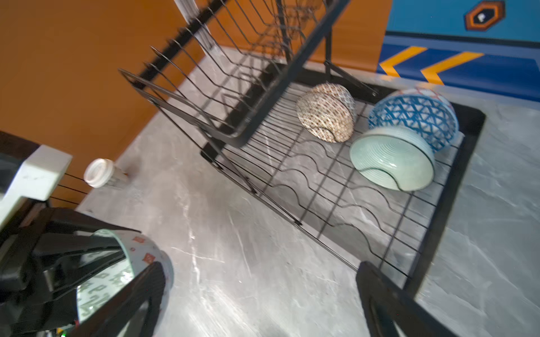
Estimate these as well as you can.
To be in line with the dish rack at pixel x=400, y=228, the fingertips should slide twenty-two centimetres to the right.
Along where the gripper points, the separation between its tips and the dish rack is sixteen centimetres.
In the pointing direction, the distance still to close between the jaws and the pale mint bowl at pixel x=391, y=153 is twenty-two centimetres.
The lateral correction needed for the pale mint bowl is to the right.
